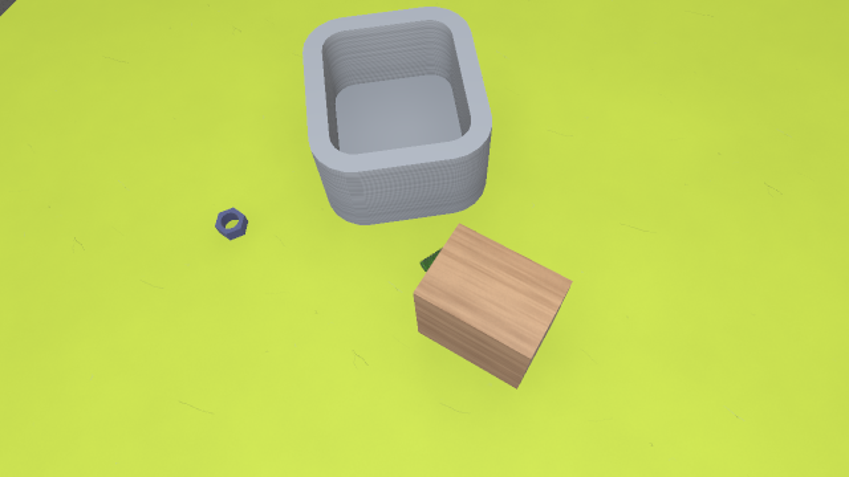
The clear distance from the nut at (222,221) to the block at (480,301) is 98 millimeters.
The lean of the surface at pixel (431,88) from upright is 90°.
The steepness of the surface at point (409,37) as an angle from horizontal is 90°.
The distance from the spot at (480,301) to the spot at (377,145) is 115 millimeters.
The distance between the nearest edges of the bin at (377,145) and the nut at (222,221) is 40 millimeters.
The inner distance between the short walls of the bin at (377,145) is 72 millimeters.
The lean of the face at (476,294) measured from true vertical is 90°.
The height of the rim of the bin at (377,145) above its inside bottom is 37 millimeters.
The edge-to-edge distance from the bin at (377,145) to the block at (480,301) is 31 millimeters.
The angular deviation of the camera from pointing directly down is 27°.
